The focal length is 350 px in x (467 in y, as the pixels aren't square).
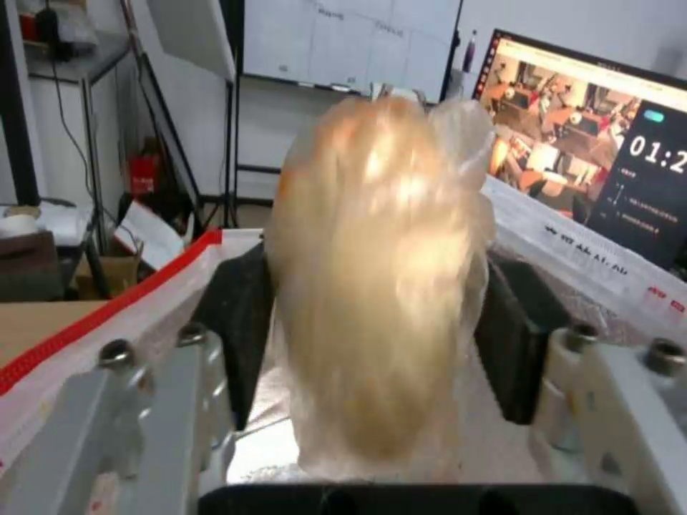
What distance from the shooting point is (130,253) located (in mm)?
1572

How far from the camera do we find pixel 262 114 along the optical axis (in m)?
2.676

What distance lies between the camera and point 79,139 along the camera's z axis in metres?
1.431

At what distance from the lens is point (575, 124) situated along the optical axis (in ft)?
3.298

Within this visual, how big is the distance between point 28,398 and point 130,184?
2.428 metres

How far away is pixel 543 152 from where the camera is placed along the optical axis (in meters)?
1.051

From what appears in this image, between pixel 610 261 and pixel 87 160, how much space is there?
180.9 centimetres

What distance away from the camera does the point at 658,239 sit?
92.5cm

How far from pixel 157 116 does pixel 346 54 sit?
135.2 centimetres

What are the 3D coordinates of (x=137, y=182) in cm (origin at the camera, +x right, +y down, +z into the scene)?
(-132.0, -35.6, 221.3)

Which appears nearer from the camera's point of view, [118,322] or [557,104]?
[118,322]

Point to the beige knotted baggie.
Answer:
(376, 287)

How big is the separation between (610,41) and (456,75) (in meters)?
1.569

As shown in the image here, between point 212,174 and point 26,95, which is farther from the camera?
point 212,174

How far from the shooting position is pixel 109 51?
1.792 m

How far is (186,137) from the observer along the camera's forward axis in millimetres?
2562

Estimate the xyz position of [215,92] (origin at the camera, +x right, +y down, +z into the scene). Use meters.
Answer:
(-0.923, -0.886, 2.504)

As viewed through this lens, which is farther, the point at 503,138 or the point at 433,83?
the point at 433,83
